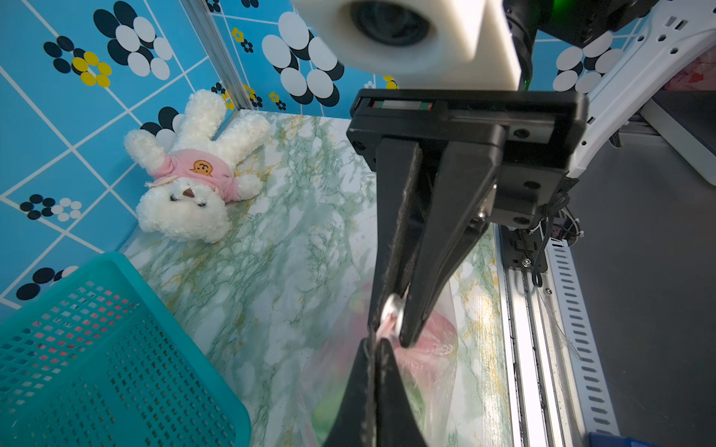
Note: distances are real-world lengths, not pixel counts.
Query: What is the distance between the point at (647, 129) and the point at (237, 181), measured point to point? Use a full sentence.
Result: The Euclidean distance from the point at (647, 129) to the point at (237, 181) measures 99.2 centimeters.
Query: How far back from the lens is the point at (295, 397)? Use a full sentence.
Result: The point at (295, 397) lies at roughly 34.7 centimeters from the camera.
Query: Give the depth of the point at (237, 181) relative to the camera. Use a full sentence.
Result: Measured from the camera, the point at (237, 181) is 53.2 centimeters away.
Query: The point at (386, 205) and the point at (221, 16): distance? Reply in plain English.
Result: Straight-line distance, the point at (386, 205) to the point at (221, 16): 76.0 centimeters.
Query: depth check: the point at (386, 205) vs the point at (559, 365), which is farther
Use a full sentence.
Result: Of the point at (386, 205) and the point at (559, 365), the more remote from the camera is the point at (559, 365).
